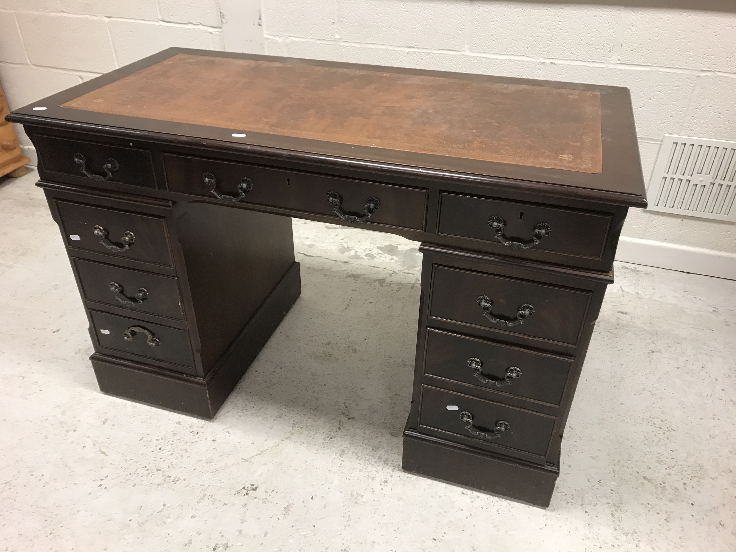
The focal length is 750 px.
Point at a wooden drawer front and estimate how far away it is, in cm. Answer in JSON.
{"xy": [298, 189], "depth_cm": 142.4}
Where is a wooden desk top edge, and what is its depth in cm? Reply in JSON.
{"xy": [439, 167], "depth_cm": 131.2}
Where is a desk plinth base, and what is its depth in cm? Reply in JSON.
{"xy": [219, 376], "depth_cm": 179.4}
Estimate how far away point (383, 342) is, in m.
2.06
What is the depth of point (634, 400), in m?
1.85
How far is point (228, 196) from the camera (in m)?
1.48
